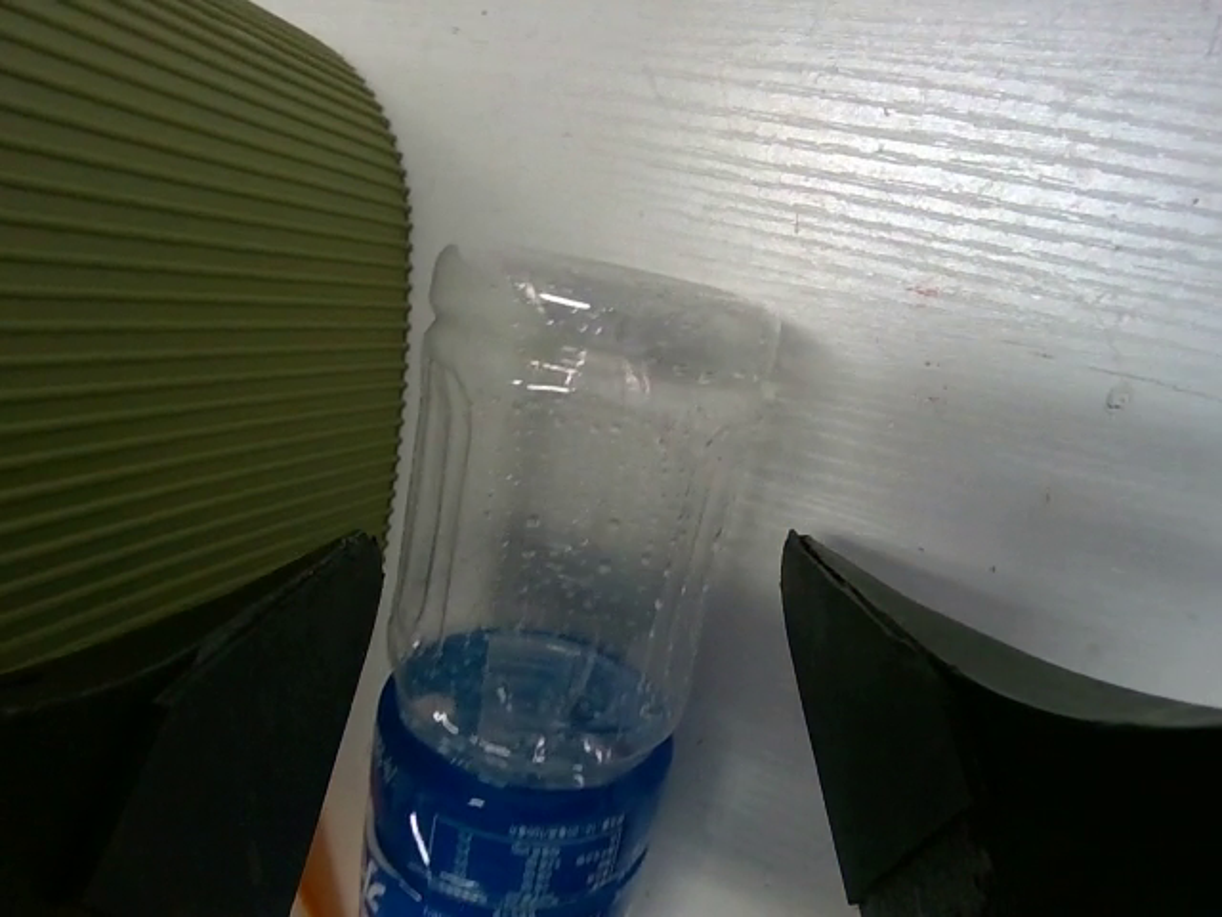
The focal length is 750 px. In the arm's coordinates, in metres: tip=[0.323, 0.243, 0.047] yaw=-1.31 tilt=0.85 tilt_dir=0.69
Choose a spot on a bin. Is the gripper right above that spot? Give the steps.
Bin: at (191, 287)
Where the gripper would land: (645, 522)
Offset right in the image ~ -0.054 m
Offset up in the image ~ 0.050 m
Image right, in the arm's axes = (cos(yaw), sin(yaw)) = (cos(-1.31), sin(-1.31)) = (0.258, -0.966)
Image up, in the arm's axes = (-sin(yaw), cos(yaw)) = (0.966, 0.258)
Move = offset right * image right + offset up * image up = -0.054 * (0.258, -0.966) + 0.050 * (0.966, 0.258) = (0.034, 0.065) m
Goal = tip + move = (0.323, 0.243) + (0.034, 0.065) = (0.357, 0.308) m
Length of the move = sqrt(0.034**2 + 0.065**2) = 0.073 m
Lined up (within 0.02 m)? 0.073 >= 0.02, so no
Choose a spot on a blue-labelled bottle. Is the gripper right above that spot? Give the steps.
Blue-labelled bottle: at (556, 574)
Where the gripper would land: (645, 522)
Offset right in the image ~ -0.023 m
Offset up in the image ~ -0.015 m
Image right, in the arm's axes = (cos(yaw), sin(yaw)) = (cos(-1.31), sin(-1.31)) = (0.258, -0.966)
Image up, in the arm's axes = (-sin(yaw), cos(yaw)) = (0.966, 0.258)
Move = offset right * image right + offset up * image up = -0.023 * (0.258, -0.966) + (-0.015) * (0.966, 0.258) = (-0.020, 0.018) m
Goal = tip + move = (0.323, 0.243) + (-0.020, 0.018) = (0.303, 0.261) m
Length of the move = sqrt((-0.020)**2 + 0.018**2) = 0.027 m
Lined up (within 0.02 m)? 0.027 >= 0.02, so no
